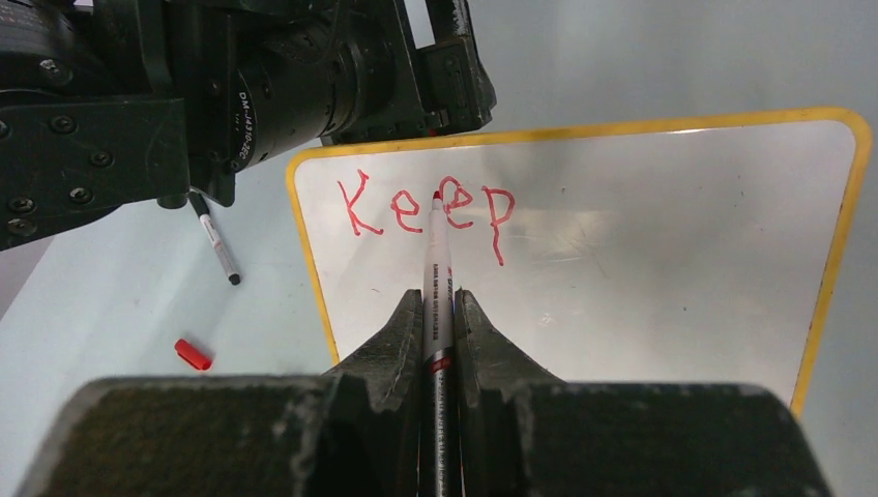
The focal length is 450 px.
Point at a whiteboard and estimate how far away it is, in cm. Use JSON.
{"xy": [644, 232], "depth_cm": 24.2}
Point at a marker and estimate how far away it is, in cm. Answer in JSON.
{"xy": [208, 227], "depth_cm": 47.9}
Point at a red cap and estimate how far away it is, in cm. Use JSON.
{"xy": [191, 354], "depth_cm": 41.8}
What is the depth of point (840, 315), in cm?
31.8
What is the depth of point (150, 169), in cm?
14.6
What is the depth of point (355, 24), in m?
0.218
